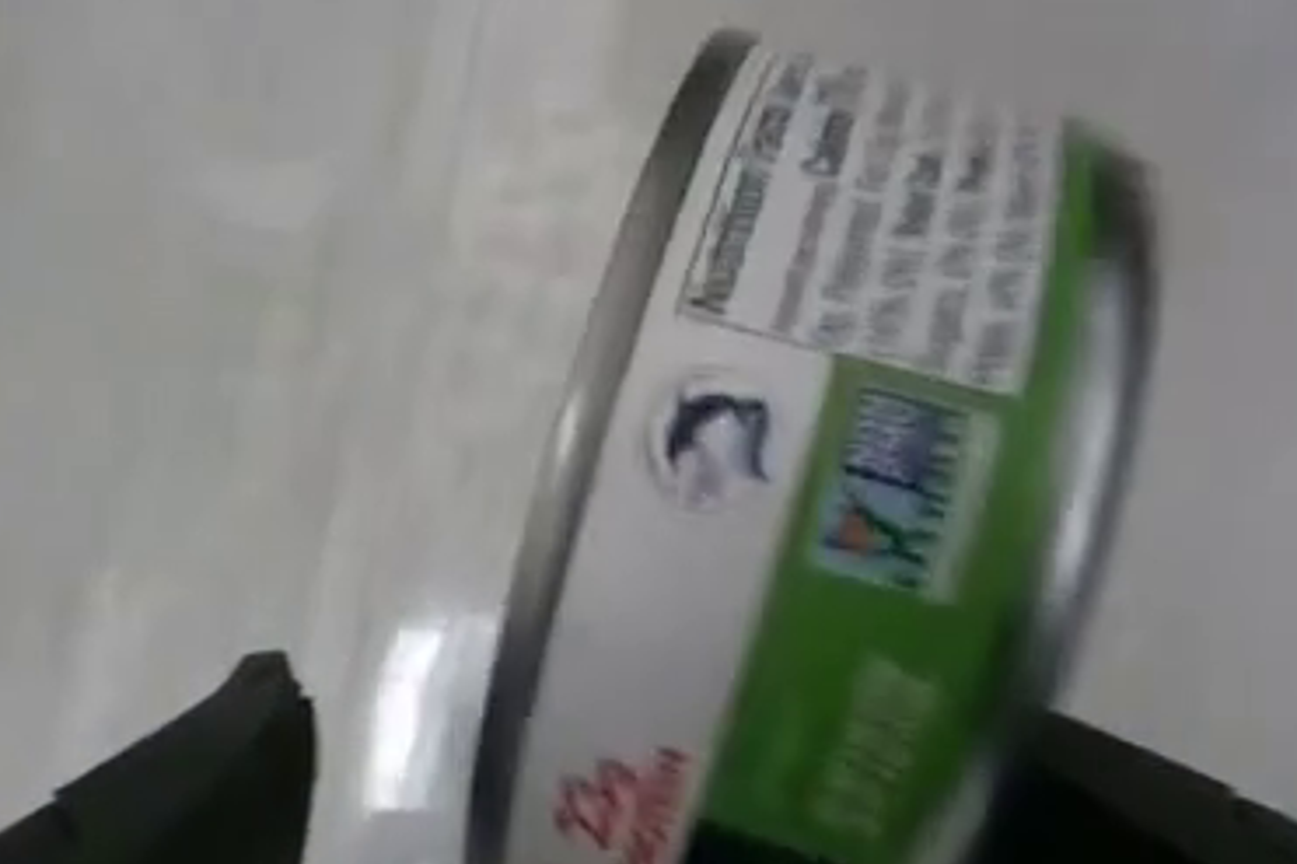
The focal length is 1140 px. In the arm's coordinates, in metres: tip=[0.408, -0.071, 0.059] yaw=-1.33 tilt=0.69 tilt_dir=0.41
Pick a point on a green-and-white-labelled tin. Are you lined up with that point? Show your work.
Green-and-white-labelled tin: at (833, 543)
Going straight down, the gripper lands at: (598, 715)
Offset right in the picture ≈ 0.016 m
Offset up in the picture ≈ 0.003 m
Picture right, in the arm's axes = (cos(yaw), sin(yaw)) = (cos(-1.33), sin(-1.33)) = (0.238, -0.971)
Picture up, in the arm's axes = (-sin(yaw), cos(yaw)) = (0.971, 0.238)
Move = offset right × picture right + offset up × picture up = 0.016 × (0.238, -0.971) + 0.003 × (0.971, 0.238) = (0.007, -0.015) m
Goal = tip + move = (0.408, -0.071) + (0.007, -0.015) = (0.415, -0.086) m
Length of the move = √(0.007² + (-0.015)²) = 0.017 m
Lined up (within 0.02 m)? 0.017 < 0.02, so yes
